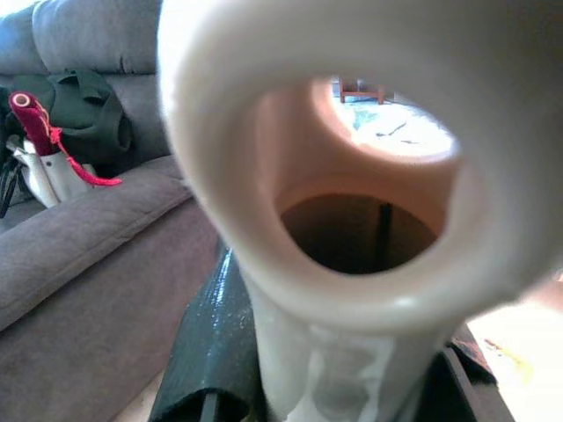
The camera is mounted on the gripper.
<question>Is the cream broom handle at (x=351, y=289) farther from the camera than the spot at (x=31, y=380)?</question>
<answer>Nope.</answer>
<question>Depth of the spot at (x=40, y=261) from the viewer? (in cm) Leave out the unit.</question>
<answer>55.3</answer>
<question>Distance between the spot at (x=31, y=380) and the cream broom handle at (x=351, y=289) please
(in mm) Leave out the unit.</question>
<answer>717</answer>
